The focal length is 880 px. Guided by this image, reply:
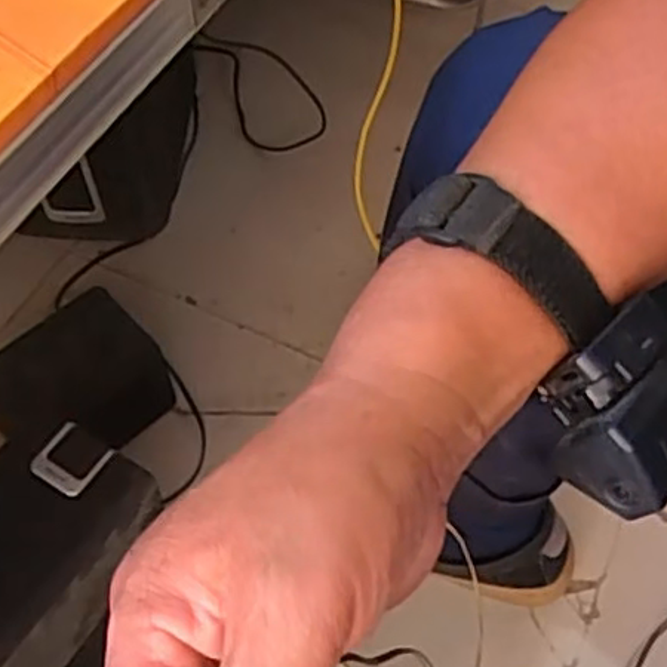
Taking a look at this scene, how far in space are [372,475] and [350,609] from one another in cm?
3.2

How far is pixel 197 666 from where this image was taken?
222 mm

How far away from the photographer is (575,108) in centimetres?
27.1

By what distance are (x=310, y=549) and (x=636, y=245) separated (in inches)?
5.52

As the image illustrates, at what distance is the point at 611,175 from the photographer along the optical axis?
0.860ft

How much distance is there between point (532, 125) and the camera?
27.3 centimetres

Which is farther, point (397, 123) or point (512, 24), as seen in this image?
point (397, 123)

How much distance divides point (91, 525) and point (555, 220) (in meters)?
0.390

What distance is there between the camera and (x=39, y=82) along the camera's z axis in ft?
0.962

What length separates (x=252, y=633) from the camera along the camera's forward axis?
0.199 metres

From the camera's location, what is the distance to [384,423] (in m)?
0.230

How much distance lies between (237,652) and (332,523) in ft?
0.115

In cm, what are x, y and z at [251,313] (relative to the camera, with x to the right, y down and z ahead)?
(-8.3, -2.1, 88.9)

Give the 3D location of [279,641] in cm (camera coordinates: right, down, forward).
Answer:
(-1.2, 6.7, 19.7)

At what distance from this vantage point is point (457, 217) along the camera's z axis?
0.852ft

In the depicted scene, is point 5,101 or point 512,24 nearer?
point 5,101

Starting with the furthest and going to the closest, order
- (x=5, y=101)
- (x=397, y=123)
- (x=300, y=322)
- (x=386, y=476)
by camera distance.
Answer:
(x=397, y=123)
(x=300, y=322)
(x=5, y=101)
(x=386, y=476)

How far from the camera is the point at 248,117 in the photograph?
1041 millimetres

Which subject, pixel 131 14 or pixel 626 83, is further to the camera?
pixel 131 14

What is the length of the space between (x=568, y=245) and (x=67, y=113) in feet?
0.598

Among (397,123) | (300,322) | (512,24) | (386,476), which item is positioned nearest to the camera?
(386,476)

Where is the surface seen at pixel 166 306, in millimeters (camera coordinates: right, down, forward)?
(-165, -28, 872)

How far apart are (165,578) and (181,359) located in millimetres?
605
